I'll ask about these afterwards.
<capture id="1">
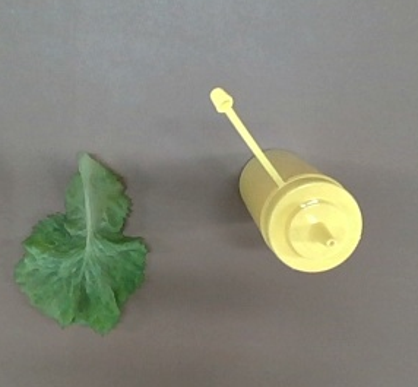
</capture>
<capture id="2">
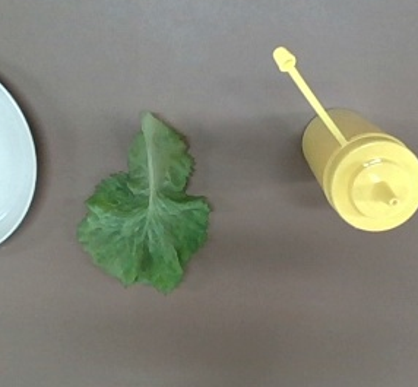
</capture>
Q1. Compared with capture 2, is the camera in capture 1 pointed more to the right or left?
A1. Right.

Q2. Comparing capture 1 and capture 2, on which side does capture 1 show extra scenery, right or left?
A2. Right.

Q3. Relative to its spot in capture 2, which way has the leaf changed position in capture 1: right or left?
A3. Left.

